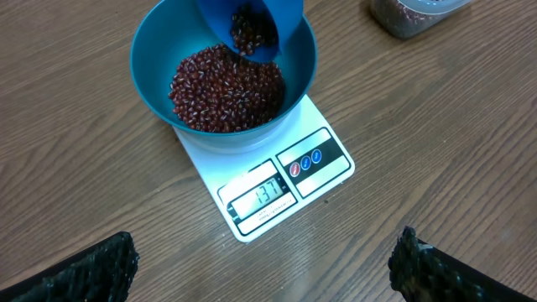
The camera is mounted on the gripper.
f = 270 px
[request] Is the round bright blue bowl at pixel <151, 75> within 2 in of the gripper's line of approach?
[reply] No
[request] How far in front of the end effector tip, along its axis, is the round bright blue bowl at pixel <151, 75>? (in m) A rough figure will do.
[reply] 0.20 m
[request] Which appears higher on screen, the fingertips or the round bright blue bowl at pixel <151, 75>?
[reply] The round bright blue bowl at pixel <151, 75>
